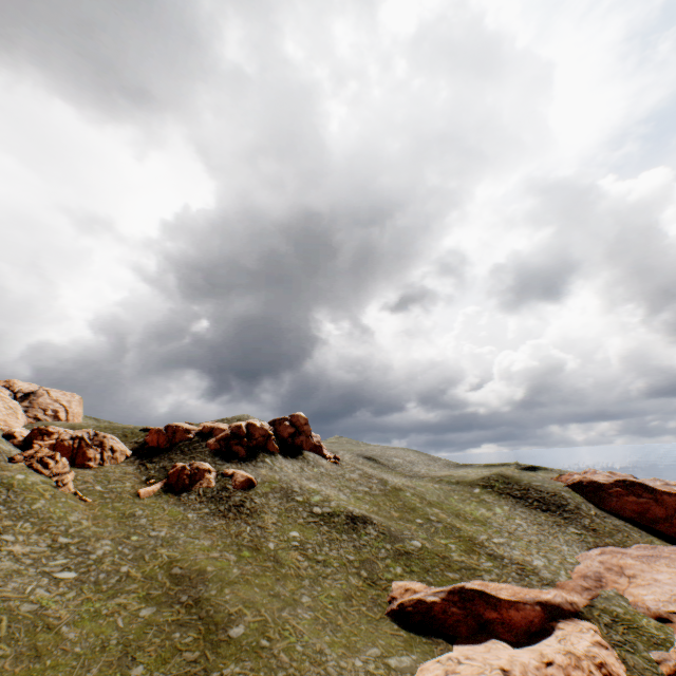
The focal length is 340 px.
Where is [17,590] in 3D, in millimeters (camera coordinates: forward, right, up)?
(24516, -23252, -18348)

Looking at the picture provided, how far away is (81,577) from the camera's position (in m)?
27.6

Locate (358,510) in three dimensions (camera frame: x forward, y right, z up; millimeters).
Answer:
(45125, 2750, -23056)

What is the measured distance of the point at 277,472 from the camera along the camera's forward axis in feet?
170

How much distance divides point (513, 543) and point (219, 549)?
3610 cm

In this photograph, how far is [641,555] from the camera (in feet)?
137

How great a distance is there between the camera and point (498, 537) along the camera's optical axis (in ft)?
146

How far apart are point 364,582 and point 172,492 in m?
26.9

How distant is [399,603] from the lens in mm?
29750

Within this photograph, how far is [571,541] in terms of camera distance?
152 feet

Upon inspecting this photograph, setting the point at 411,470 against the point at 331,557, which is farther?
the point at 411,470

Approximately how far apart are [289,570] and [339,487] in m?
21.5

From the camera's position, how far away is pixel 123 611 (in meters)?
25.1

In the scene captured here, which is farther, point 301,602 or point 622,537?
point 622,537

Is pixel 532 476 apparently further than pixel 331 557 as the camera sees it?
Yes

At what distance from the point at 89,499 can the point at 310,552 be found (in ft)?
85.8

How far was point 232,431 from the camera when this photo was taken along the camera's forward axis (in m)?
56.6

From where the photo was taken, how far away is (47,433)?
155ft

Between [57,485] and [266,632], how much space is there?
30.5 meters

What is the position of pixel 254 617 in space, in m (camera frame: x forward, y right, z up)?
(25.58, -6.35, -21.14)

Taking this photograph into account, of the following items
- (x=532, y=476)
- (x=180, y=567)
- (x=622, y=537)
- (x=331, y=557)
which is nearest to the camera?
(x=180, y=567)

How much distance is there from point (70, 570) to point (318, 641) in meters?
21.2

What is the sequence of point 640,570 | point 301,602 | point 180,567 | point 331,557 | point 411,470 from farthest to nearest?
point 411,470 > point 640,570 > point 331,557 > point 180,567 > point 301,602
